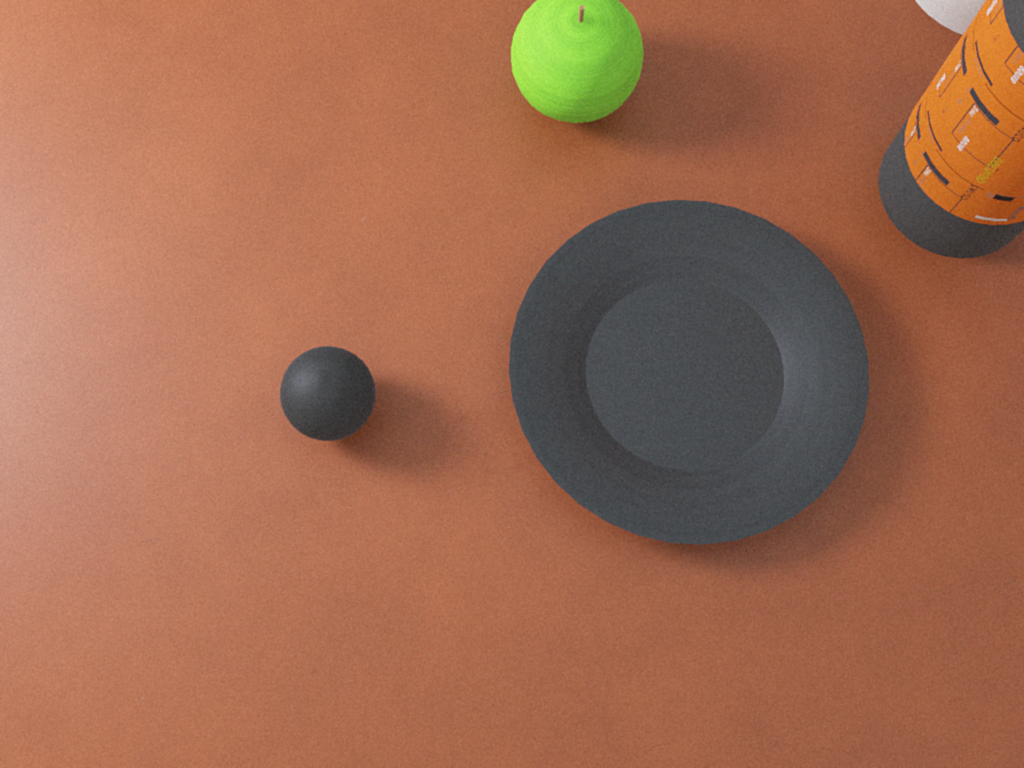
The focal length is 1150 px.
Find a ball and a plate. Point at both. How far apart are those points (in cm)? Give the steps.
Ball: pixel (327, 393), depth ≈ 49.6 cm
Plate: pixel (689, 372), depth ≈ 53.8 cm
Difference across the image ≈ 16.3 cm
Depth difference = 53.8 - 49.6 = 4.2 cm
Straight-line distance = √(difference across the image² + depth difference²) = √(16.3² + 4.2²) = 16.8 cm
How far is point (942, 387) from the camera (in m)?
0.540
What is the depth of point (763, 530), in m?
0.505
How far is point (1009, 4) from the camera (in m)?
0.420
